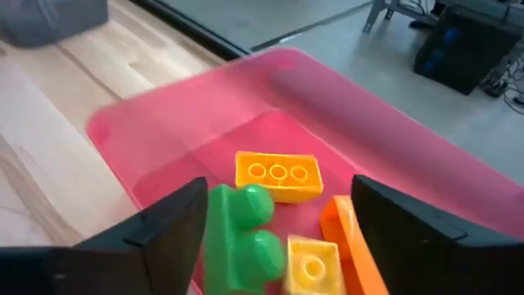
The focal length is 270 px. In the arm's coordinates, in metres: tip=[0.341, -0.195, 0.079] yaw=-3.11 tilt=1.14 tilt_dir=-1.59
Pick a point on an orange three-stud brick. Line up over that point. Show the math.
Orange three-stud brick: at (277, 175)
Going straight down, the gripper lands at: (271, 241)
Gap right in the image ≈ 0.009 m
Gap up in the image ≈ 0.062 m
Image right, in the arm's axes = (cos(yaw), sin(yaw)) = (cos(-3.11), sin(-3.11)) = (-1.000, -0.032)
Image up, in the arm's axes = (-sin(yaw), cos(yaw)) = (0.032, -1.000)
Move = gap right × image right + gap up × image up = 0.009 × (-1.000, -0.032) + 0.062 × (0.032, -1.000) = (-0.007, -0.062) m
New position = tip + move = (0.341, -0.195) + (-0.007, -0.062) = (0.334, -0.257) m
Length of the move = √((-0.007)² + (-0.062)²) = 0.062 m
Lined up to begin with (within 0.02 m)? 0.062 ≥ 0.02, so no
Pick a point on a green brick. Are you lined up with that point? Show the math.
Green brick: at (243, 240)
Going straight down, the gripper lands at: (271, 241)
Gap right in the image ≈ -0.015 m
Gap up in the image ≈ 0.003 m
Image right, in the arm's axes = (cos(yaw), sin(yaw)) = (cos(-3.11), sin(-3.11)) = (-1.000, -0.032)
Image up, in the arm's axes = (-sin(yaw), cos(yaw)) = (0.032, -1.000)
Move = gap right × image right + gap up × image up = -0.015 × (-1.000, -0.032) + 0.003 × (0.032, -1.000) = (0.015, -0.003) m
New position = tip + move = (0.341, -0.195) + (0.015, -0.003) = (0.356, -0.198) m
Length of the move = √(0.015² + (-0.003)²) = 0.015 m
Lined up (within 0.02 m)? 0.015 < 0.02, so yes
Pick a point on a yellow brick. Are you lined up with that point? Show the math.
Yellow brick: at (311, 268)
Going straight down, the gripper lands at: (271, 241)
Gap right in the image ≈ 0.026 m
Gap up in the image ≈ -0.006 m
Image right, in the arm's axes = (cos(yaw), sin(yaw)) = (cos(-3.11), sin(-3.11)) = (-1.000, -0.032)
Image up, in the arm's axes = (-sin(yaw), cos(yaw)) = (0.032, -1.000)
Move = gap right × image right + gap up × image up = 0.026 × (-1.000, -0.032) + (-0.006) × (0.032, -1.000) = (-0.026, 0.005) m
New position = tip + move = (0.341, -0.195) + (-0.026, 0.005) = (0.315, -0.190) m
Length of the move = √((-0.026)² + 0.005²) = 0.026 m
Lined up (within 0.02 m)? 0.026 ≥ 0.02, so no
